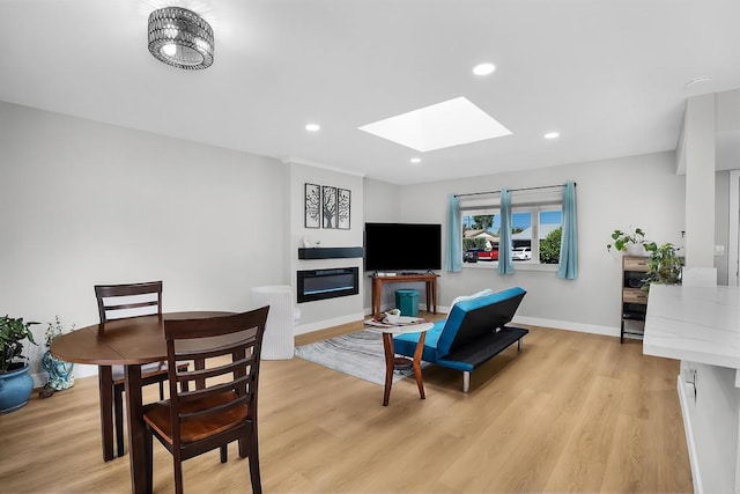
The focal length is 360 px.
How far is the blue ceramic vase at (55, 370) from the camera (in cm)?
312.7
